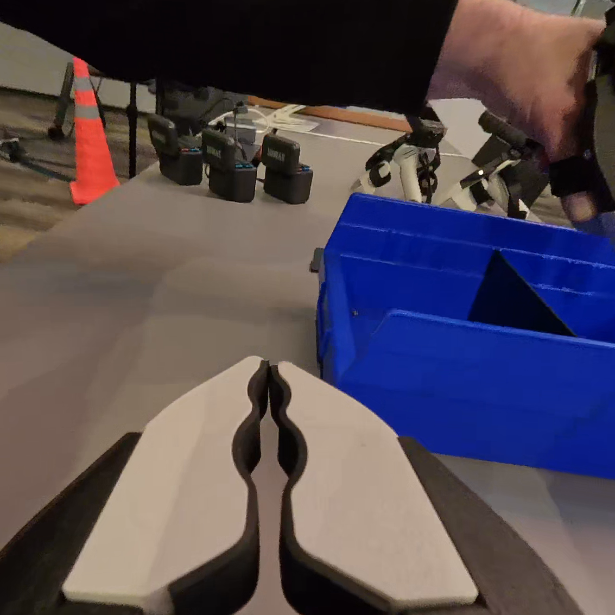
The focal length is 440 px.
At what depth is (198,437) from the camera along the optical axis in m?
0.089

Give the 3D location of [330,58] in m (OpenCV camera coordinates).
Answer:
(0.013, -0.166, 0.347)

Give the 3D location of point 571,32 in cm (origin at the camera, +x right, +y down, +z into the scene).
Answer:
(15.7, -15.9, 31.9)

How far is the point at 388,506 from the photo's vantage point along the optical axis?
75 millimetres

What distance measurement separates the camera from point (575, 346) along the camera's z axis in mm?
224

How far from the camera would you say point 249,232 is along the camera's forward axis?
0.589m

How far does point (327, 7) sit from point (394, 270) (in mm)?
198

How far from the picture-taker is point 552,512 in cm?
25.3

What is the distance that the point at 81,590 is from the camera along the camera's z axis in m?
0.055

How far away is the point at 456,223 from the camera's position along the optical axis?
0.414m

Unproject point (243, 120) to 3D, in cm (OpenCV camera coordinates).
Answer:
(-16.8, -44.0, 118.1)

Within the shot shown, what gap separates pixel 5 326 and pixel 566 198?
0.407 meters

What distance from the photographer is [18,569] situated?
57mm

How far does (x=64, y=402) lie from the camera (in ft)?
0.839
